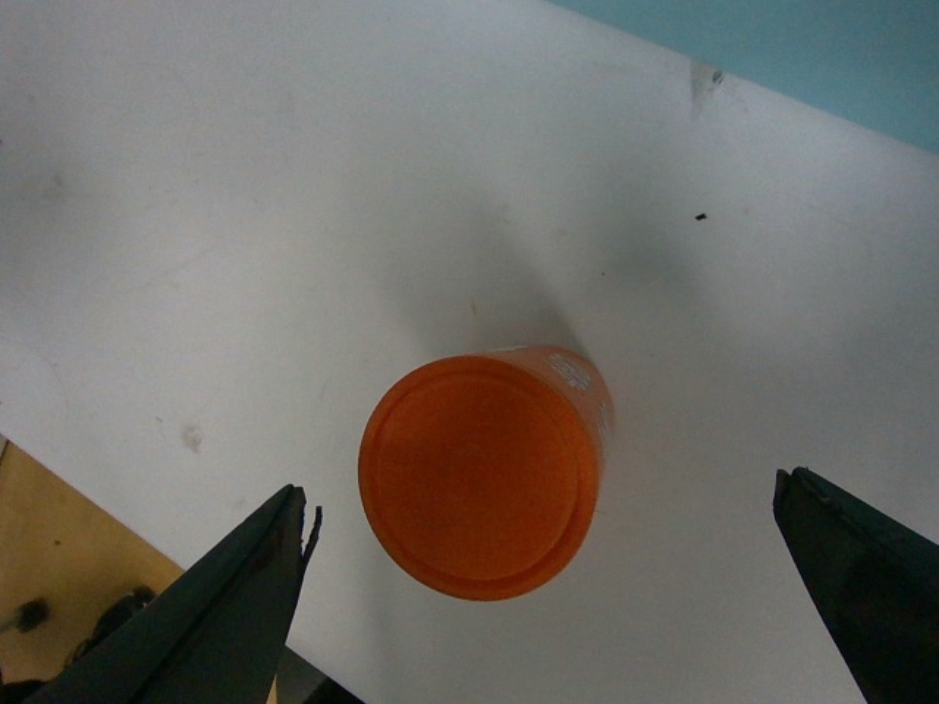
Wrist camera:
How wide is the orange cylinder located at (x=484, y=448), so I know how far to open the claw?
Somewhere near 4.5 centimeters.
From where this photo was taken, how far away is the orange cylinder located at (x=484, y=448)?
Roughly 10.4 centimeters.
